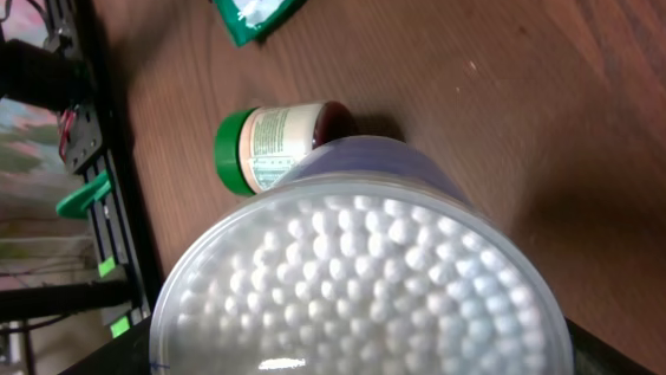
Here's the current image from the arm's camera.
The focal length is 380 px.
Is the camera closer to point [596, 288] than to point [78, 103]? Return a boolean.
Answer:
true
Is the camera closer to point [121, 32] than to point [579, 199]? Return a boolean.
Answer:
false
Is the camera closer to point [409, 373] than to point [575, 160]? Return a boolean.
Answer:
true
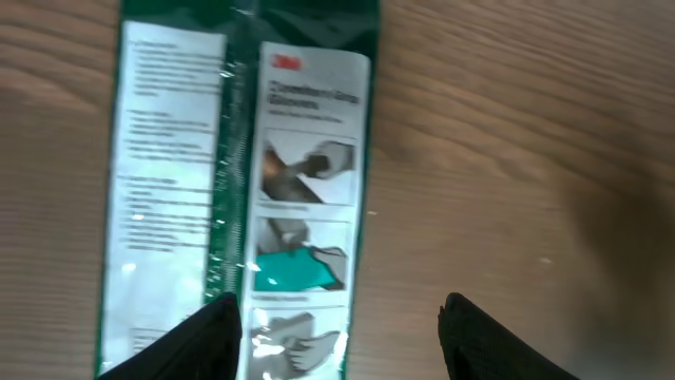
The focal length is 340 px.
Is the camera closer to point [606, 137] than to point [171, 320]? Return a boolean.
Answer:
false
Is the camera closer to point [569, 185] than to point [307, 76]? Return a boolean.
Answer:
false
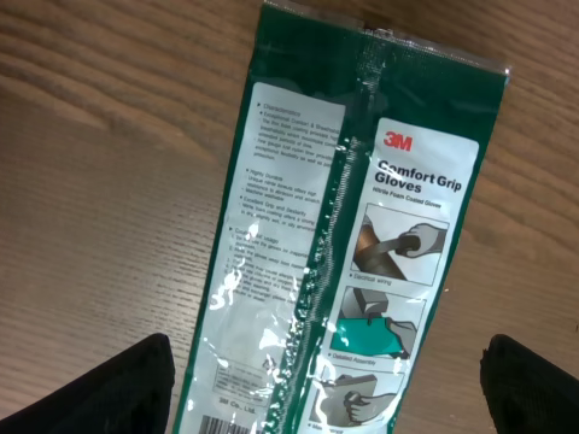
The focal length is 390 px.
Is the camera closer to point [170, 98] than to point [118, 394]? Return a boolean.
Answer:
false
